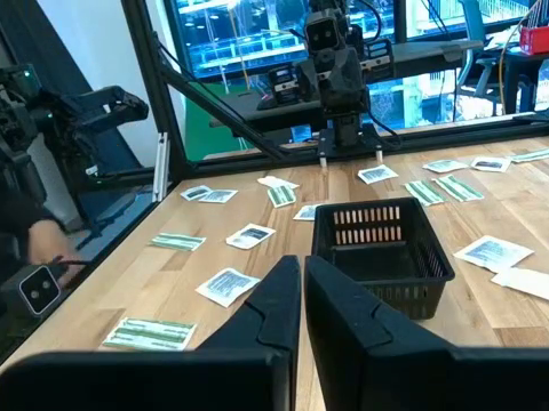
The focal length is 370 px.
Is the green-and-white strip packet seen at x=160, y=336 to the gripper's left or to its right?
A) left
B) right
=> A) left
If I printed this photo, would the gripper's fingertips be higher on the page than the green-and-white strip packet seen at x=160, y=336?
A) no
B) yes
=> B) yes
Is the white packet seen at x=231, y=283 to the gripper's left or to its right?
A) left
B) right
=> A) left
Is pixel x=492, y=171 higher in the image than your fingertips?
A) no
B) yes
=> B) yes
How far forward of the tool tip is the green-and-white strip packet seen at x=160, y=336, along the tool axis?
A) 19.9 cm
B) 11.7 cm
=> A) 19.9 cm
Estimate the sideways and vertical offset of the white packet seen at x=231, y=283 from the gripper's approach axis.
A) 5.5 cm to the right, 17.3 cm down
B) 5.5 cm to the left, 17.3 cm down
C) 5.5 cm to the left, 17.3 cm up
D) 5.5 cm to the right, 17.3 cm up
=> B) 5.5 cm to the left, 17.3 cm down
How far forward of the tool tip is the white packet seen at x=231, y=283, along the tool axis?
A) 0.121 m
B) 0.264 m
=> B) 0.264 m
